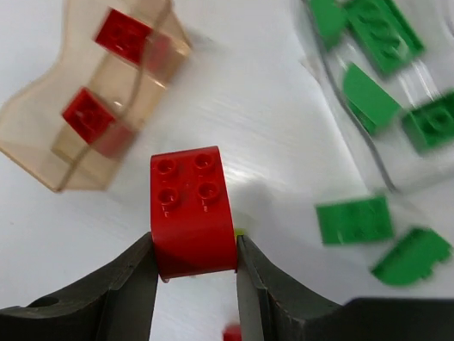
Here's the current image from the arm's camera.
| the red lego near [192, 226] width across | 3.1 cm |
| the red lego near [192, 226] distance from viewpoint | 12.9 cm |
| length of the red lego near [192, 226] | 5.5 cm |
